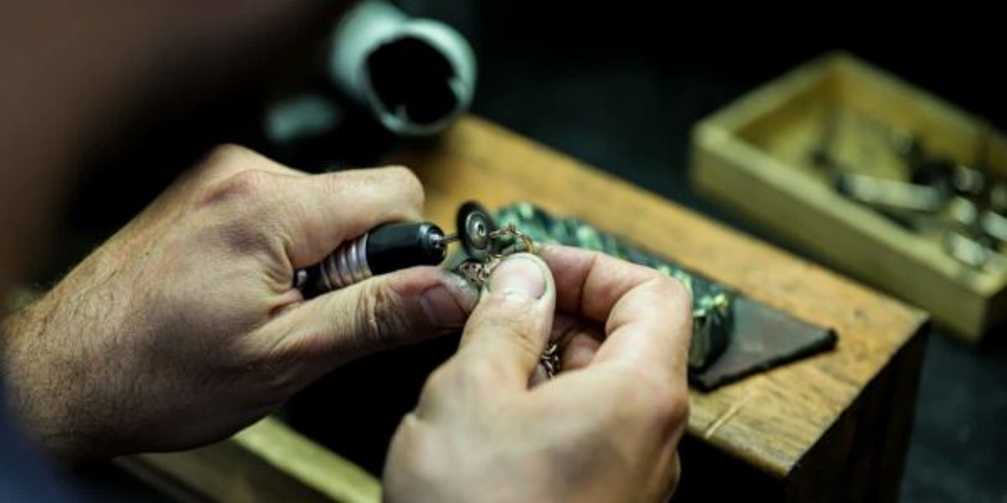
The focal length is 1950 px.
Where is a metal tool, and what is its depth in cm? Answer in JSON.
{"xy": [395, 250], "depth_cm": 63.2}
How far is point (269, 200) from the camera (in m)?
0.636
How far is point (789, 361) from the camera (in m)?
0.699
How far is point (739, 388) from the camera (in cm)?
68.9
